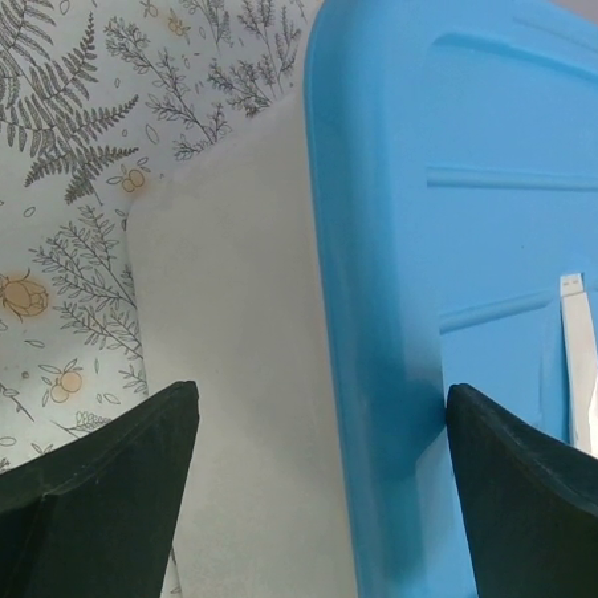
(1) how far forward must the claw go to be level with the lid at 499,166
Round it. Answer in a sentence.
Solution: Projected onto the approach axis, the distance from the fingertips to the lid at 499,166 comes to 7 cm.
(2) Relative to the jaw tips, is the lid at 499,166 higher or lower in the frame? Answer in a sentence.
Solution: In the frame, the lid at 499,166 appears higher than the jaw tips.
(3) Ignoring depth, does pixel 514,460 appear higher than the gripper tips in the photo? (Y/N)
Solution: N.
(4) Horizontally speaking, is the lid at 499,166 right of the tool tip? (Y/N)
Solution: Y
